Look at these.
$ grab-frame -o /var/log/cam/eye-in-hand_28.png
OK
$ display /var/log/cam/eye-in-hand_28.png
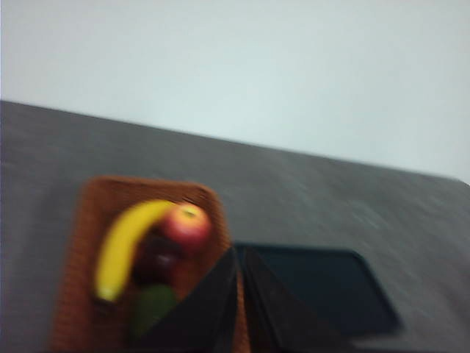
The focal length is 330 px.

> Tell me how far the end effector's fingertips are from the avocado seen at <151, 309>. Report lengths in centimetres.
Approximately 26.7 centimetres.
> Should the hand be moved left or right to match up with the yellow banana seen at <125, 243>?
From what I can see, left.
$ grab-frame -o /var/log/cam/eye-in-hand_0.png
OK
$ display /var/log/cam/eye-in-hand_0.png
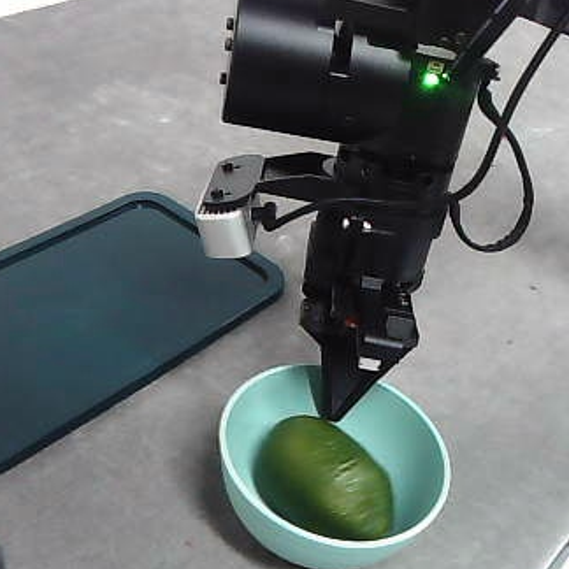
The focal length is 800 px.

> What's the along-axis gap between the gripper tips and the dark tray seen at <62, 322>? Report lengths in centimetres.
The dark tray seen at <62, 322>: 40.1 centimetres.
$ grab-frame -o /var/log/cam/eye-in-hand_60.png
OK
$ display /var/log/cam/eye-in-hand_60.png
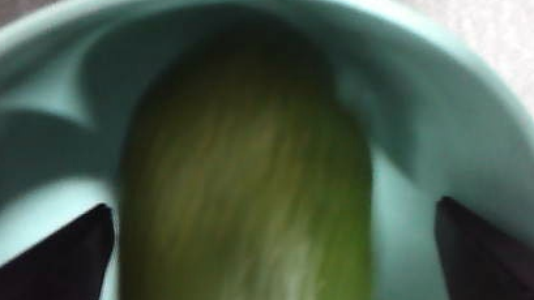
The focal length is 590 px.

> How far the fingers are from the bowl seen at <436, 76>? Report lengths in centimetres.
I'd put it at 4.4 centimetres.
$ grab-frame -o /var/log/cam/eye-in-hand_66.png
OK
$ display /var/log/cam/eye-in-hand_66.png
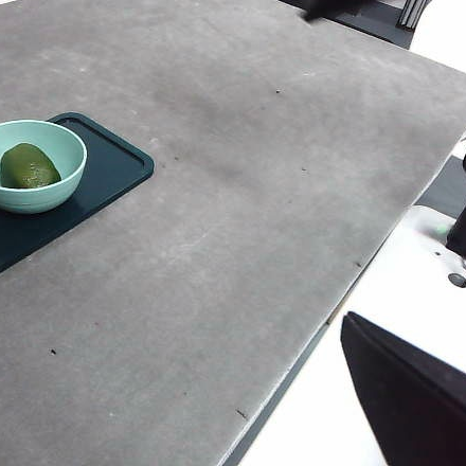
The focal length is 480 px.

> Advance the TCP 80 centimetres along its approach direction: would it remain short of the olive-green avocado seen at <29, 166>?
no
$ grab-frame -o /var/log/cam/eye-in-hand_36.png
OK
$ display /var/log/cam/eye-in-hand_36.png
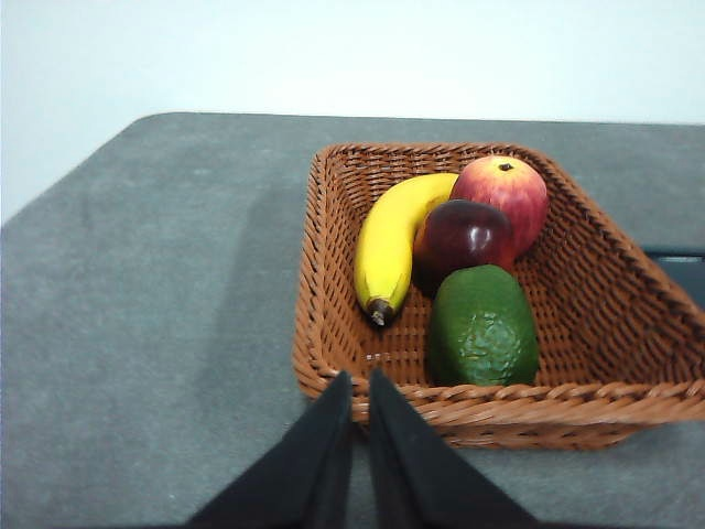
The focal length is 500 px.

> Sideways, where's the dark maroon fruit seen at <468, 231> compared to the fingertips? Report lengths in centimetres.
6.4 centimetres right, more or less.
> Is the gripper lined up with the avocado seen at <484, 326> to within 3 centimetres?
no
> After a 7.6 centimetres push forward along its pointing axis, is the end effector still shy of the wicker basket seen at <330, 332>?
yes
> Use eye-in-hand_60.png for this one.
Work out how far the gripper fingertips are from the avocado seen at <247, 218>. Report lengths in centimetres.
It measures 2.8 centimetres.
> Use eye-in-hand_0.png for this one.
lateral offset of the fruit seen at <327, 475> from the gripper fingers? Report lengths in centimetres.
1.1 centimetres right.
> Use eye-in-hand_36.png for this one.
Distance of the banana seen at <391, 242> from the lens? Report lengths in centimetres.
Somewhere near 32.1 centimetres.
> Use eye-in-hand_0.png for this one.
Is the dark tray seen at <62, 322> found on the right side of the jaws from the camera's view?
no
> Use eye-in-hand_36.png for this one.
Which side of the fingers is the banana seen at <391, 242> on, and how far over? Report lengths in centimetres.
Roughly 1.9 centimetres right.
